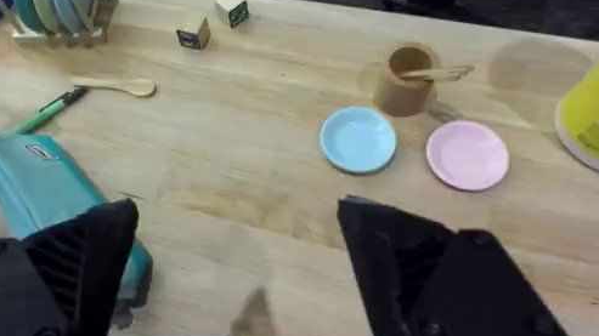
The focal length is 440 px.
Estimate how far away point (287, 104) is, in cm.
51.6
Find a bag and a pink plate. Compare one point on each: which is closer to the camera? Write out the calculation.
Bag: at (49, 195), depth ~ 41.5 cm
Pink plate: at (467, 157), depth ~ 45.9 cm
Comparison: 41.5 < 45.9
Closer to the camera: bag
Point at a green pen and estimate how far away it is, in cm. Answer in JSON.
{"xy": [40, 113], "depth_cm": 54.0}
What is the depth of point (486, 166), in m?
0.451
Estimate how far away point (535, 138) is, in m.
0.465
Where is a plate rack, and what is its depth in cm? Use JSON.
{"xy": [65, 36], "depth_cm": 58.1}
